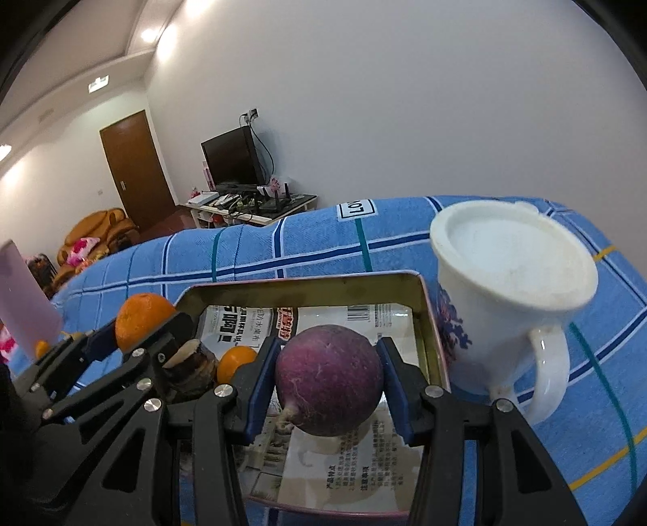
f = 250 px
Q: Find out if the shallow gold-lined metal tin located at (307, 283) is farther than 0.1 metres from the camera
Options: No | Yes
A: Yes
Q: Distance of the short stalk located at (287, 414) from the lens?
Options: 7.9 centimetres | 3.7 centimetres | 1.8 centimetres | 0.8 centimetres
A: 7.9 centimetres
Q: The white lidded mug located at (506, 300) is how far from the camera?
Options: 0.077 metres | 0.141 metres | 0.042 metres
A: 0.077 metres
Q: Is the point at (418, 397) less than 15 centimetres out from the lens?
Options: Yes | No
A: Yes
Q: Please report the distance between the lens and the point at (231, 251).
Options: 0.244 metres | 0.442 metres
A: 0.244 metres
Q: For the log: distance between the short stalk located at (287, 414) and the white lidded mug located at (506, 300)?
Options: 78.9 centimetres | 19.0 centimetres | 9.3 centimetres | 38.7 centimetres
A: 9.3 centimetres
